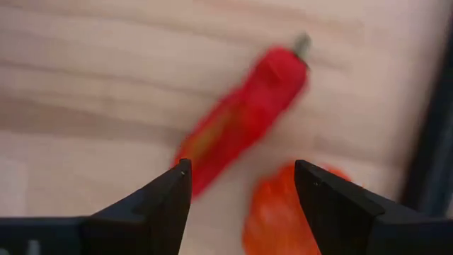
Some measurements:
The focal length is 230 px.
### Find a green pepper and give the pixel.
I can't see the green pepper here.

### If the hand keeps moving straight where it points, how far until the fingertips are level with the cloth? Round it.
I can't tell, because I don't see any cloth.

### How far are the pincers' tips from the long red chilli pepper? Round it.
5 centimetres

